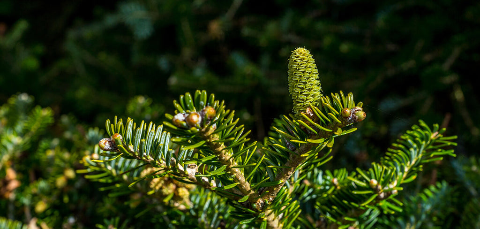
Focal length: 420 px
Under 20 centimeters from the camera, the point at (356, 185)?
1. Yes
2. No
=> 2
